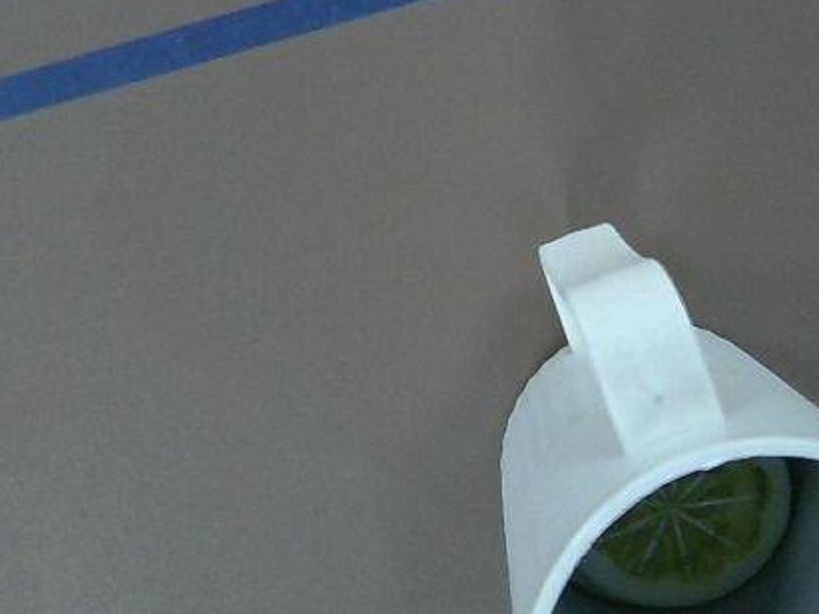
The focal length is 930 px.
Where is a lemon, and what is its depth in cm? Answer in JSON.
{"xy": [710, 527], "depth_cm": 22.9}
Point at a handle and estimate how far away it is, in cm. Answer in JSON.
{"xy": [616, 302], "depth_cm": 15.6}
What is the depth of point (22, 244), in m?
0.234
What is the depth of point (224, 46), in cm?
23.0
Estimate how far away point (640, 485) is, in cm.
14.6
